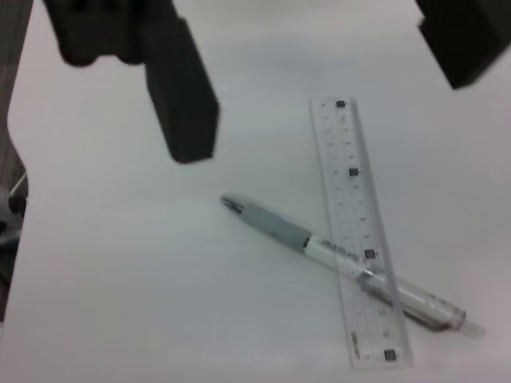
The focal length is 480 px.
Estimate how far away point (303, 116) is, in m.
0.295
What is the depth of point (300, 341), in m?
0.239
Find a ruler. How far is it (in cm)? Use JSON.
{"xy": [378, 342], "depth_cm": 23.6}
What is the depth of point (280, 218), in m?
0.261
